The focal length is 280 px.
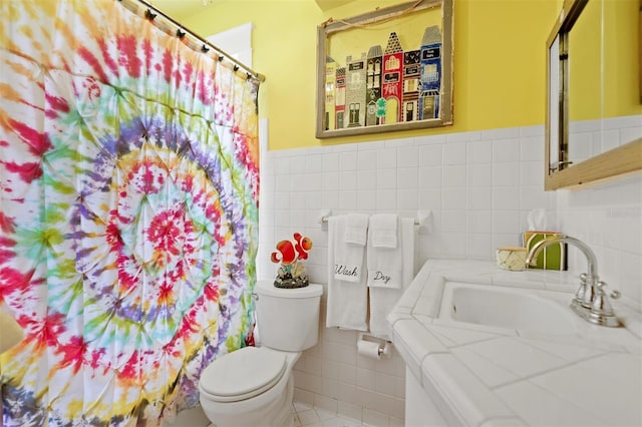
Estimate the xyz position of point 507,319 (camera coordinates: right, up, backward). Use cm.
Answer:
(58, -33, -87)

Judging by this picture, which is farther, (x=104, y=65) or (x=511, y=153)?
(x=511, y=153)

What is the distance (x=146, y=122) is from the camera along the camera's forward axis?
3.86ft

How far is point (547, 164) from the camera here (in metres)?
1.15

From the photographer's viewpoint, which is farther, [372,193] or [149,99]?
[372,193]

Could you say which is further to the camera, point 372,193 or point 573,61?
point 372,193

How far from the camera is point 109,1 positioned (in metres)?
1.06

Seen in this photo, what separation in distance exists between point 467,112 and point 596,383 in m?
1.30

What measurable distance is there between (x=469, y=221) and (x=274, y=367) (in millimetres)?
1161

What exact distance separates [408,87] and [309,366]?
168 centimetres

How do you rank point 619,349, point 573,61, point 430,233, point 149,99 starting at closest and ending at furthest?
point 619,349 < point 573,61 < point 149,99 < point 430,233

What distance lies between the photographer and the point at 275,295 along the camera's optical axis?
151cm

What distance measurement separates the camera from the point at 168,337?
125cm

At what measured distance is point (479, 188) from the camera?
1362 millimetres

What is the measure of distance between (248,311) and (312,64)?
1.56m

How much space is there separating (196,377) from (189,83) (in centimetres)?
144

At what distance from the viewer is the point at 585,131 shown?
822 mm

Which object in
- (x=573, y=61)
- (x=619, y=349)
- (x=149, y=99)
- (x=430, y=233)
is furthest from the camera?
(x=430, y=233)

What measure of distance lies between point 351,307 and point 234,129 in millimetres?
1200

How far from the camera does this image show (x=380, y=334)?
1.40m

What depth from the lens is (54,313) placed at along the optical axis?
2.99 ft

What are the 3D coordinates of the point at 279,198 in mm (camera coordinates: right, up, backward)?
(-267, 93, -1801)

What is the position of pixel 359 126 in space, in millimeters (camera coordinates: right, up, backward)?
(220, 495, -1598)
